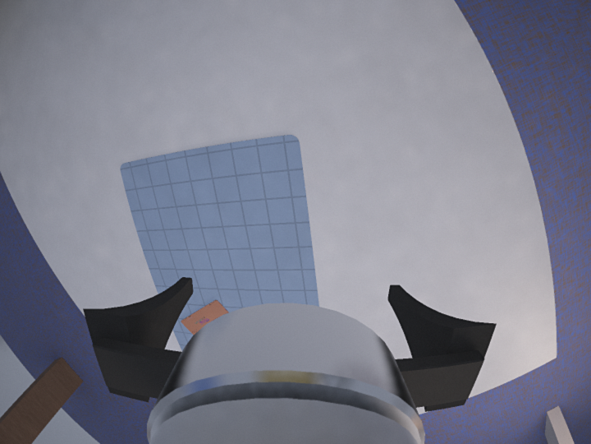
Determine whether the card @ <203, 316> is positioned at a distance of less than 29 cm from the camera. no
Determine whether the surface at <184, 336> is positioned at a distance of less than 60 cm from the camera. yes
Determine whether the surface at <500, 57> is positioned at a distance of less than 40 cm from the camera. no
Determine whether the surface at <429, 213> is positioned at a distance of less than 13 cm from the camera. no
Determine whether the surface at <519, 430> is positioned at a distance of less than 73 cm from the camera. no
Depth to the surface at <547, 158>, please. It's about 80.9 cm away.
